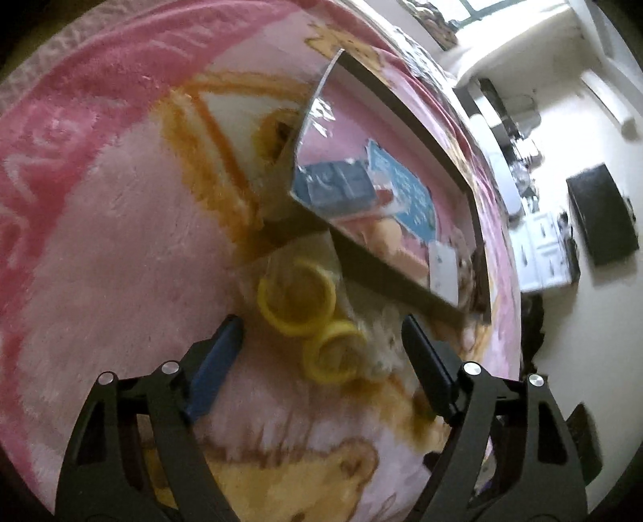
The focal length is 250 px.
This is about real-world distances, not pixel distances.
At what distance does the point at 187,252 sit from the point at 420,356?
0.374 ft

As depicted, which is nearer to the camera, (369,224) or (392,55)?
(369,224)

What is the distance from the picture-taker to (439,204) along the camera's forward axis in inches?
12.22

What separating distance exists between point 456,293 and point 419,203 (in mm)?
106

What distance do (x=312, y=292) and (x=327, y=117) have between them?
16.6 centimetres

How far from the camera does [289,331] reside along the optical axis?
0.370 ft

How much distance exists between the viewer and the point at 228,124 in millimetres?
137

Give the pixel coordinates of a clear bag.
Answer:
[297, 297]

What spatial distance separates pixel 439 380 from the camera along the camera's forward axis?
74 millimetres

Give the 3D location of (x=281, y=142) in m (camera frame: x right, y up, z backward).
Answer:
(-0.028, 0.080, -0.161)

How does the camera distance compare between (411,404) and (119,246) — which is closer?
(119,246)

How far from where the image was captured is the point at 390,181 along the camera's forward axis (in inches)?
8.84

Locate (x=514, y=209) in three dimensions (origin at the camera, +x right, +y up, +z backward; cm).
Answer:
(139.6, 33.8, -135.9)

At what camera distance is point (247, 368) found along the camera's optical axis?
0.344 ft

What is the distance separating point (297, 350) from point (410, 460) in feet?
0.514

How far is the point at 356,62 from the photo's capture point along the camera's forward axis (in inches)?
8.25

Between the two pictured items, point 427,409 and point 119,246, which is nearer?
point 119,246

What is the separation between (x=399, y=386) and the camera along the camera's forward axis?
0.547ft
